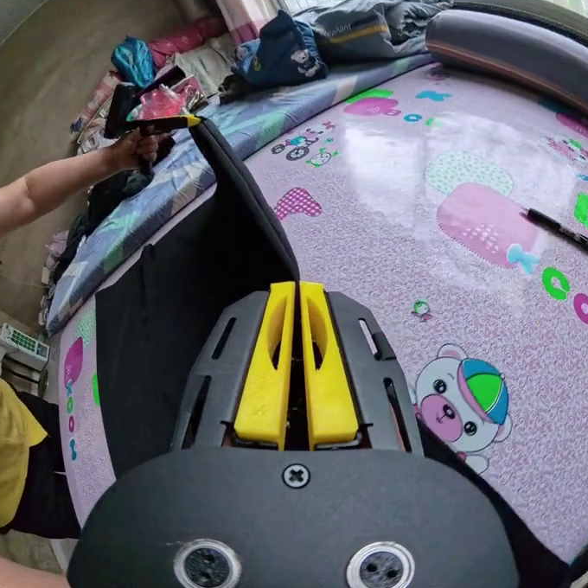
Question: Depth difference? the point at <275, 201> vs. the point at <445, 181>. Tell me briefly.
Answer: Close to 11.8cm.

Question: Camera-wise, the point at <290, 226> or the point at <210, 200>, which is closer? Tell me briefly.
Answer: The point at <290, 226> is closer.

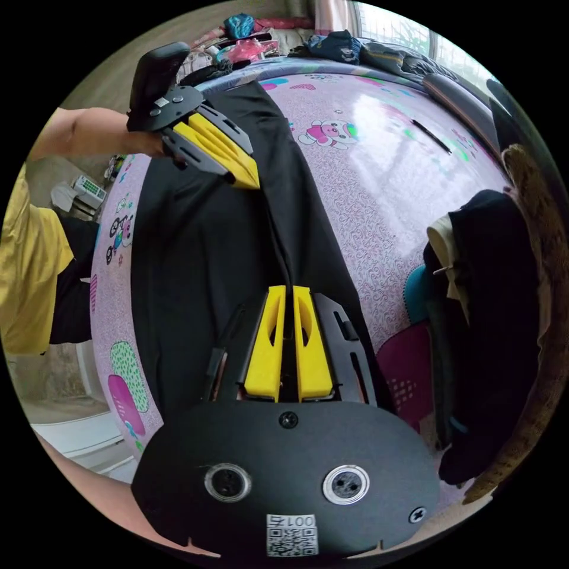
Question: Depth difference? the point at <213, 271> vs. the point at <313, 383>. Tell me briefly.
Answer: Close to 14.9cm.

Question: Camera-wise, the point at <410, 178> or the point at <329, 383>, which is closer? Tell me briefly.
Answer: The point at <329, 383> is closer.

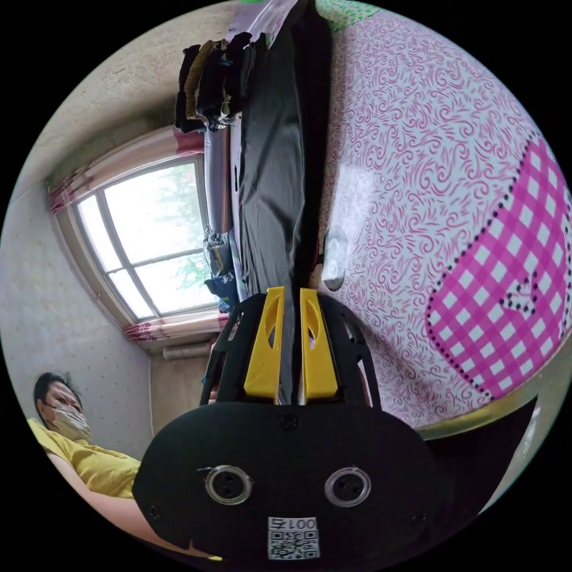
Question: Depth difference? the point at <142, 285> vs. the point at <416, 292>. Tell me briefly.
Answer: Close to 193.7cm.

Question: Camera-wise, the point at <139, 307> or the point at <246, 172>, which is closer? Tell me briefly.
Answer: The point at <246, 172> is closer.

